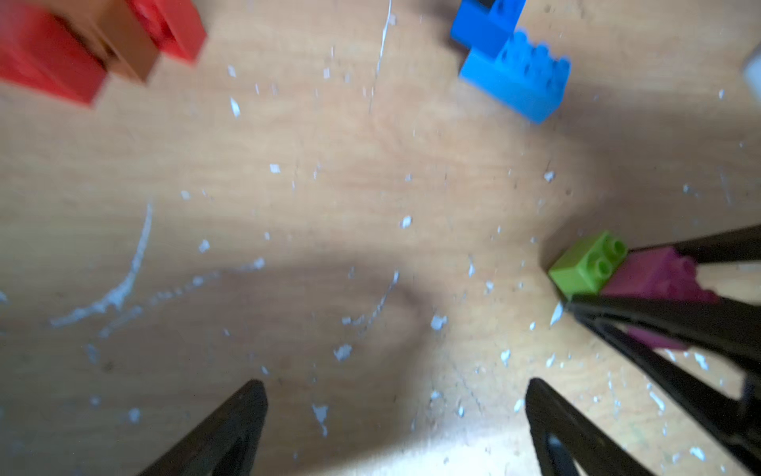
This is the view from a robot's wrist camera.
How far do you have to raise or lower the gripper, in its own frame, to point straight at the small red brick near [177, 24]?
Up by 11.6 cm.
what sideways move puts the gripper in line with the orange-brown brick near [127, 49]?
Left by 11.9 cm.
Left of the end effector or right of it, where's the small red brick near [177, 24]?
Left.
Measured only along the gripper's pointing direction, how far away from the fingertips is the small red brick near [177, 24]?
Approximately 9.2 cm.
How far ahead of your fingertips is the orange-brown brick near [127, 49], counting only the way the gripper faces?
Approximately 8.3 cm.
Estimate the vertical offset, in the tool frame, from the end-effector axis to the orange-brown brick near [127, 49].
Up by 10.6 cm.
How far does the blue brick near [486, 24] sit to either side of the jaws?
Right by 5.2 cm.
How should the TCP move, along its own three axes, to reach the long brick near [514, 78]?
Right by 7.5 cm, up by 9.7 cm, forward by 12.3 cm.
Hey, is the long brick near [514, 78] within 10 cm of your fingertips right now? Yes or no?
No.
